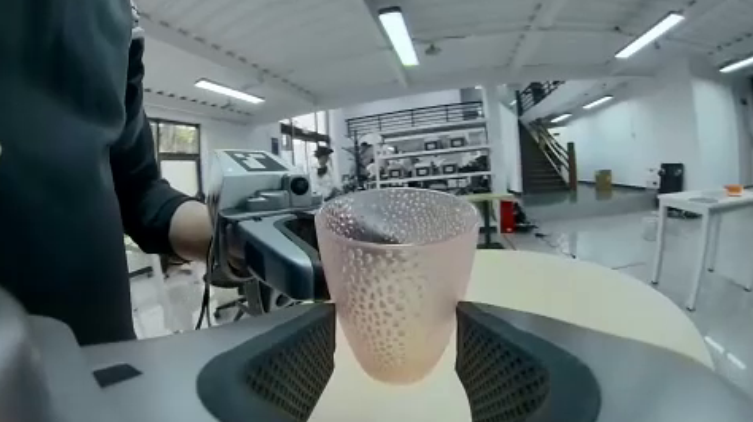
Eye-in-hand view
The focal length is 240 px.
1. i need the depth for the cup
Report lengths in centimeters. No need to be exact. Leave out the unit.
9
2. will need to grip the cup, how wide is it
Report lengths in centimeters. No need to be exact. Leave out the unit.
6
